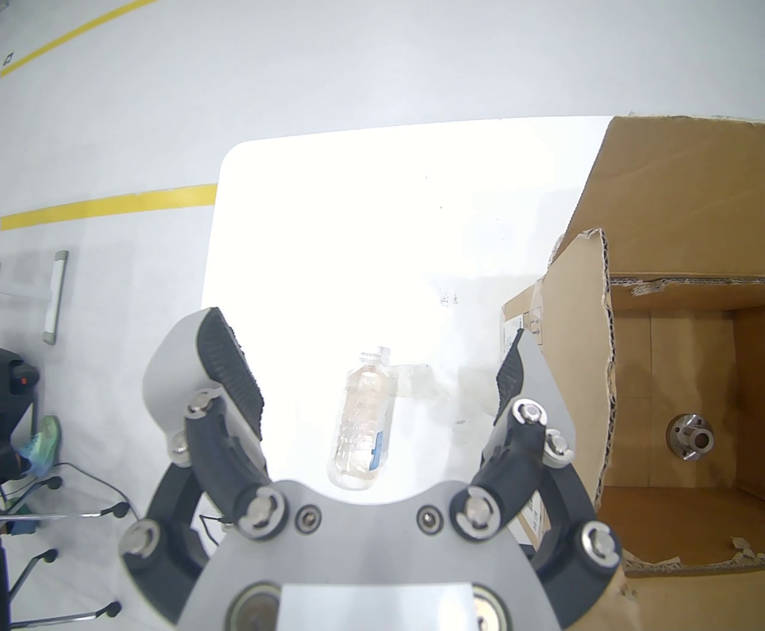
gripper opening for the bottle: 65 millimeters
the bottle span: 207 millimeters
